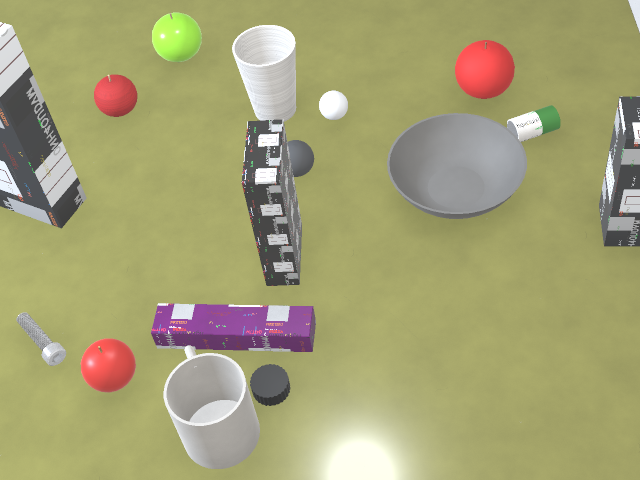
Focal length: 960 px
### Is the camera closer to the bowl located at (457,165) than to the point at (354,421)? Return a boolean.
false

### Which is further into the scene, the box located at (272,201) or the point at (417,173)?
point at (417,173)

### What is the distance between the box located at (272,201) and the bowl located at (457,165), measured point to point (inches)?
12.4

